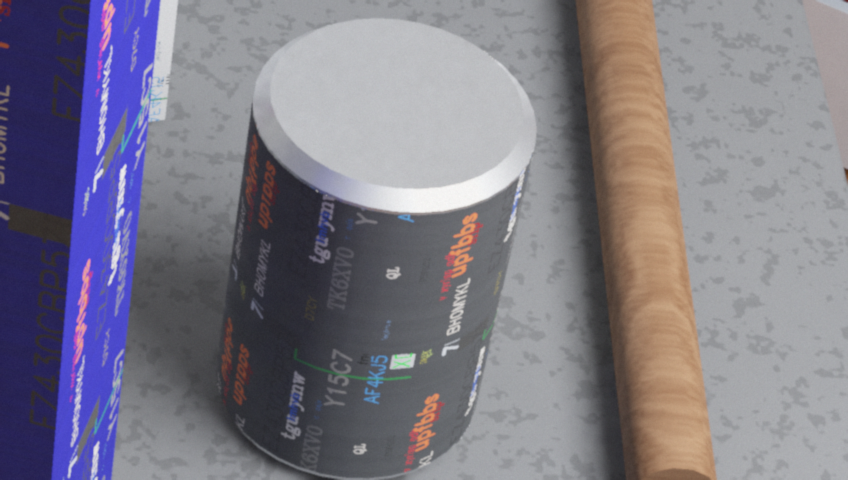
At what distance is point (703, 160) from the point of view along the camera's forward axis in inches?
36.35

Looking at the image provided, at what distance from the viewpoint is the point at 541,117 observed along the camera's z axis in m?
0.927

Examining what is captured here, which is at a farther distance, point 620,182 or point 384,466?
point 620,182

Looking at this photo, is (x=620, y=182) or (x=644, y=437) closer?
(x=644, y=437)

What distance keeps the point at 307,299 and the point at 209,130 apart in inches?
6.08

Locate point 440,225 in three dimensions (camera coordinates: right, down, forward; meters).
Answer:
(0.004, -0.004, 0.737)

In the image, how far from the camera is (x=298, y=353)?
2.534 feet

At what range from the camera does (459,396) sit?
79.7cm

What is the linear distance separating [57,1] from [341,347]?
0.769ft

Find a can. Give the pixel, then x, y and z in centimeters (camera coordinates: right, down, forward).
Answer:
(371, 246), at (-1.3, 0.2, 73.9)

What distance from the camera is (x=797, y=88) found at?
956 mm

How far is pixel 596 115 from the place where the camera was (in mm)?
903

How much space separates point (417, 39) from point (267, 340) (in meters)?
0.089

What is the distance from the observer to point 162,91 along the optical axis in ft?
2.924

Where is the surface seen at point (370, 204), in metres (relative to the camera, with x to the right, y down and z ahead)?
(-0.013, -0.009, 0.730)

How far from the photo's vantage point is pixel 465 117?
0.754 meters

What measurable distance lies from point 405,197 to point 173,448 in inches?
4.70

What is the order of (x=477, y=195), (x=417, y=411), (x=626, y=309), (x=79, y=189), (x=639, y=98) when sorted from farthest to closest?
(x=639, y=98) → (x=626, y=309) → (x=417, y=411) → (x=477, y=195) → (x=79, y=189)
